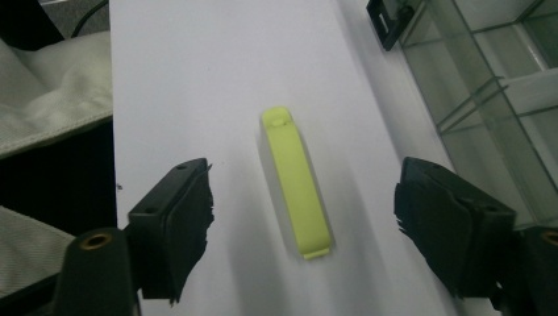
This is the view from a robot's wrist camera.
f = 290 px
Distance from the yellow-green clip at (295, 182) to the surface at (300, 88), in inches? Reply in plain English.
The real-world distance between the surface at (300, 88) and the yellow-green clip at (295, 182) is approximately 2.0 in.

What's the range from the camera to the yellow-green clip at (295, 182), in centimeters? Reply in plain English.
In this image, the depth of the yellow-green clip at (295, 182) is roughly 11.8 cm.

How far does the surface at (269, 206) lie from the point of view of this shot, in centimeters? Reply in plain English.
The surface at (269, 206) has a depth from the camera of 12.5 cm.

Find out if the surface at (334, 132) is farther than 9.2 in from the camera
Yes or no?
No.

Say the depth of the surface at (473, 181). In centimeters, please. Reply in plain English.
The camera is separated from the surface at (473, 181) by 11.5 cm.

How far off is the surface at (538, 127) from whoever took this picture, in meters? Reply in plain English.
Relative to the camera, the surface at (538, 127) sits at a depth of 0.129 m.

